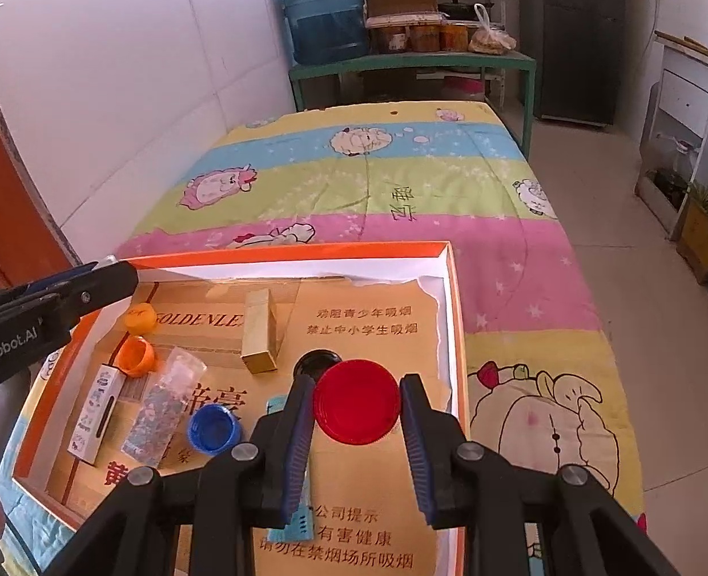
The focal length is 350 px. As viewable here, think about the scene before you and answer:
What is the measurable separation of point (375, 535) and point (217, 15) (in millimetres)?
870

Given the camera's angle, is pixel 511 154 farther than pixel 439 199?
Yes

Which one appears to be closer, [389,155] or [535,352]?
[535,352]

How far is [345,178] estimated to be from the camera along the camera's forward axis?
381mm

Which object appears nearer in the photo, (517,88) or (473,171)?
(473,171)

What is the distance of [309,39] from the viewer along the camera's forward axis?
95.1cm

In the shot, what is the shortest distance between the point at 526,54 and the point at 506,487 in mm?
2356

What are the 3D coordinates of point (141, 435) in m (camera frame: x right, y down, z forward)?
(-0.128, 0.088, 0.169)

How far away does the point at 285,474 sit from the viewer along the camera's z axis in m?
0.073

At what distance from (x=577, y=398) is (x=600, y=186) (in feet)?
4.950

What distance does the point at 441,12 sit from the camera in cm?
86.5

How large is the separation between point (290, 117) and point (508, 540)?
2.222ft

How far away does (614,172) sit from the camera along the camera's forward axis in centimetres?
129.6

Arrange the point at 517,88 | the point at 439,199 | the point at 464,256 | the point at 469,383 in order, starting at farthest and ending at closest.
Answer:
the point at 517,88 > the point at 439,199 > the point at 464,256 > the point at 469,383

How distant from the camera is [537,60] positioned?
1.509m

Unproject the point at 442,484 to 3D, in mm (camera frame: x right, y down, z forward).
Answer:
(20, 45, 70)

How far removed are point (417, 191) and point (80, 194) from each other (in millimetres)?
389

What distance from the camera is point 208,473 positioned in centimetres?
6.8

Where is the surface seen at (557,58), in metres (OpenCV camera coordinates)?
(1.154, -1.320, 1.433)

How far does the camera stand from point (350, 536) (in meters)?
0.142

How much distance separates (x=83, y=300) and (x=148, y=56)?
0.494 meters

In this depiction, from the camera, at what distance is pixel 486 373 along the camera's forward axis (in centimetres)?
19.7

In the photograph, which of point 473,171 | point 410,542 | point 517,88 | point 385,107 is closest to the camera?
point 410,542
